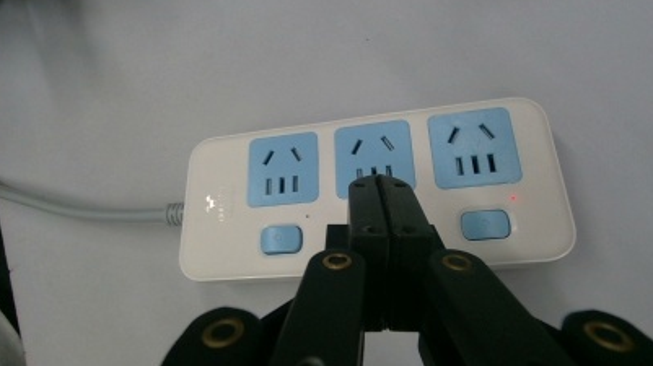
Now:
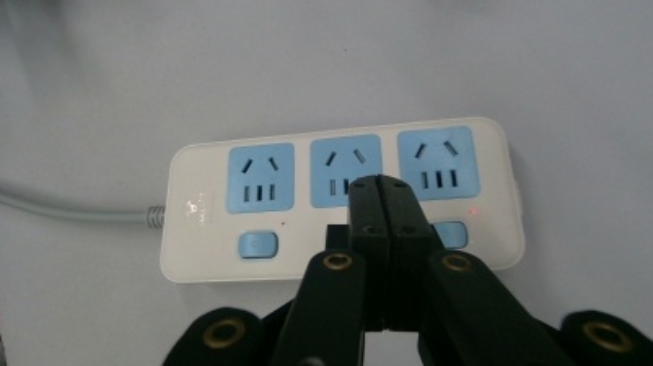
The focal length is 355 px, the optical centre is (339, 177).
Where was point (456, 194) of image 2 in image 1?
[495, 180]
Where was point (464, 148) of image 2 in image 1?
[502, 131]
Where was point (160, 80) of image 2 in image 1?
[178, 77]
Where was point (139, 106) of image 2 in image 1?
[157, 104]
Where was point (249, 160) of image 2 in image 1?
[271, 151]
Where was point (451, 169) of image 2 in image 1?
[489, 154]
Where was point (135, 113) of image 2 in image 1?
[154, 111]
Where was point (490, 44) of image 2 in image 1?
[522, 25]
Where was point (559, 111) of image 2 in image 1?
[602, 91]
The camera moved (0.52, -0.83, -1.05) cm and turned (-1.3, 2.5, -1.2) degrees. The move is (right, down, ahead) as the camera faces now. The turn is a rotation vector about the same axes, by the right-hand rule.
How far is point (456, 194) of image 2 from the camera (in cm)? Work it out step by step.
In image 1: (495, 180)
Lens distortion: small
Corrected for the turn = (495, 180) rotated by (1.3, -2.5, 1.2) degrees = (477, 175)
Shift in x = 477 − 456 = 21 px
Pixels from centre = 477 − 339 = 138 px
Depth = (focal length × move right − pixels from centre × move ahead) / shift = (355 × 0.52 − 138 × (-1.05)) / 21 = (184.6 − (-144.9)) / 21 = 329.5 / 21 = 15.7 cm
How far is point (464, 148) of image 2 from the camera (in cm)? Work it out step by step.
In image 1: (502, 131)
Lens distortion: small
Corrected for the turn = (502, 131) rotated by (1.3, -2.5, 1.2) degrees = (485, 127)
Shift in x = 485 − 464 = 21 px
Pixels from centre = 485 − 339 = 146 px
Depth = (focal length × move right − pixels from centre × move ahead) / shift = (355 × 0.52 − 146 × (-1.05)) / 21 = (184.6 − (-153.3)) / 21 = 337.9 / 21 = 16.1 cm
